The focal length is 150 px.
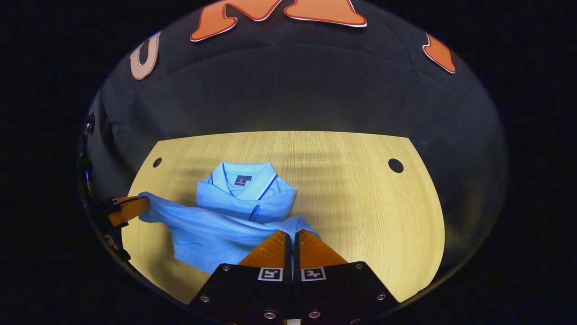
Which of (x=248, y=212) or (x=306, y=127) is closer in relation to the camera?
(x=248, y=212)

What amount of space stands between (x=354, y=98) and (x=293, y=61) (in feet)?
0.60

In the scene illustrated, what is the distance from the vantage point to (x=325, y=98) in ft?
1.04

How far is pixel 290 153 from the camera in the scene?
0.40 meters

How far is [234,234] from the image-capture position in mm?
168

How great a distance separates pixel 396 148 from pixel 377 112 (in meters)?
0.17

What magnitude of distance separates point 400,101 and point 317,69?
247 mm

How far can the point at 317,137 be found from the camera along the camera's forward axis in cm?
43.5

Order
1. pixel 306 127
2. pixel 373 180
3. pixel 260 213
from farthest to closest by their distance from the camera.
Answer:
pixel 306 127
pixel 373 180
pixel 260 213

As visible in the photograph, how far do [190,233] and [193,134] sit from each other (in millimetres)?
443

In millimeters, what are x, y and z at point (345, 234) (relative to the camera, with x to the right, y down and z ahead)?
(109, 152, 240)

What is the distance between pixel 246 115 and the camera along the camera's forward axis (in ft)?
1.27

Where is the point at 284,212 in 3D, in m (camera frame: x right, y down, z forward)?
(-0.010, 0.104, 0.274)

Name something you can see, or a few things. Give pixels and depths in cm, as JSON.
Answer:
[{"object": "light blue polo shirt", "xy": [216, 225], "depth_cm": 17.0}, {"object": "wooden table", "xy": [360, 194], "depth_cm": 29.9}]

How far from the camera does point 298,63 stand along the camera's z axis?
9.07 inches

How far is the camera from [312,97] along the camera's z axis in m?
0.32

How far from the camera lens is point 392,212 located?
0.26 meters

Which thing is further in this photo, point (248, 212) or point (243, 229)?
point (248, 212)
